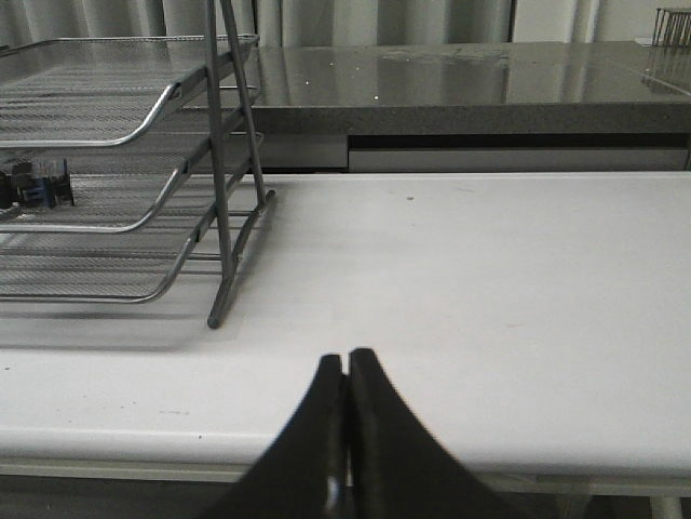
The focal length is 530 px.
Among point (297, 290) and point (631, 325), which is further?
point (297, 290)

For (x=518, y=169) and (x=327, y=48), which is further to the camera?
(x=327, y=48)

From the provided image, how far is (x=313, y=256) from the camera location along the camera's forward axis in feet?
1.794

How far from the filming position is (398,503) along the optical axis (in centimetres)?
6.2

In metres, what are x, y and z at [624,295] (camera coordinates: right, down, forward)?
(0.246, 0.042, 0.467)

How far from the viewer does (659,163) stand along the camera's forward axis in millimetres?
721

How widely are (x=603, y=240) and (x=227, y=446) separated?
430 millimetres

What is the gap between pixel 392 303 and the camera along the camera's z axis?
0.467 metres

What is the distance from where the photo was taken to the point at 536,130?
2.311 ft

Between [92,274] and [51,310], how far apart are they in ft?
0.173

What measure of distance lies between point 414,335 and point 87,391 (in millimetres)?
244

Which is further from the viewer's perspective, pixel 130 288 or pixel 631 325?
pixel 130 288

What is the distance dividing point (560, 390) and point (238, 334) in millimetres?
246

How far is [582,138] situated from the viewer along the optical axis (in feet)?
2.349

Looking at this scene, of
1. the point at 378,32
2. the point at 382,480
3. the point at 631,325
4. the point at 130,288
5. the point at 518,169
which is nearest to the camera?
the point at 382,480

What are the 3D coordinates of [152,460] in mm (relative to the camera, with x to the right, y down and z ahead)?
(-122, 136, 344)

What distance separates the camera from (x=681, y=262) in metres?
0.516

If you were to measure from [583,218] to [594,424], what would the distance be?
320 millimetres

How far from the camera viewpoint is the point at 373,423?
83mm

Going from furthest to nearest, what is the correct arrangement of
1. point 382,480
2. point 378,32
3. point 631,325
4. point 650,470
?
1. point 378,32
2. point 631,325
3. point 650,470
4. point 382,480

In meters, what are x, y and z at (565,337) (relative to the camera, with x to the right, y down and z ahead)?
(0.174, 0.071, 0.418)

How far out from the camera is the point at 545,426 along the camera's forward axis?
341 millimetres

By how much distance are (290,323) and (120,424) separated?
147 mm
